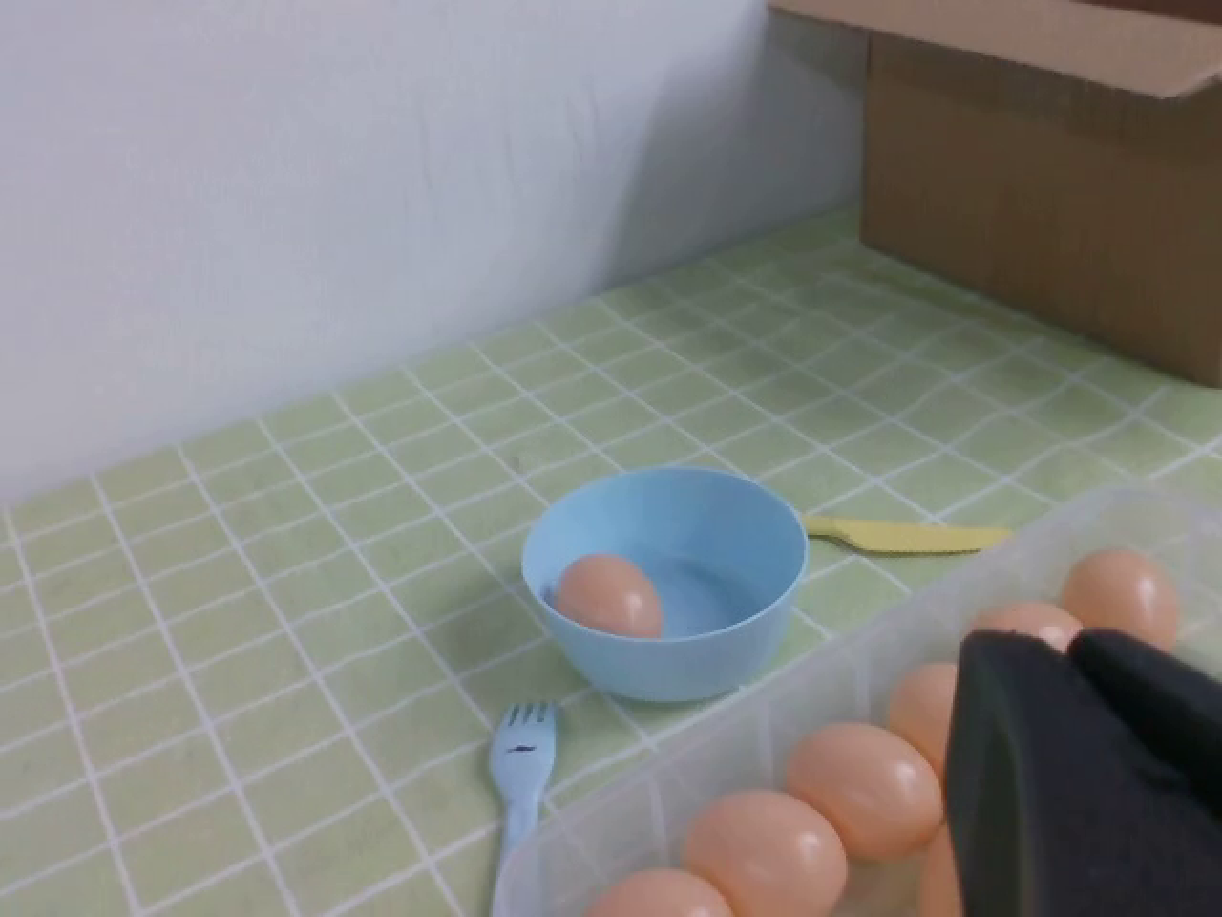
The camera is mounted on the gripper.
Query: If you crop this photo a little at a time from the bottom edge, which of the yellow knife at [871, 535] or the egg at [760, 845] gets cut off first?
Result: the egg
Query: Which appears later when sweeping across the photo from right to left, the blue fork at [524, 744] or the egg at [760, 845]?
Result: the blue fork
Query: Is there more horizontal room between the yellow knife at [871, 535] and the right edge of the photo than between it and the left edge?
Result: no
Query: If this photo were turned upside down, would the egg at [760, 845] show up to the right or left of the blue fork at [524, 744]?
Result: left
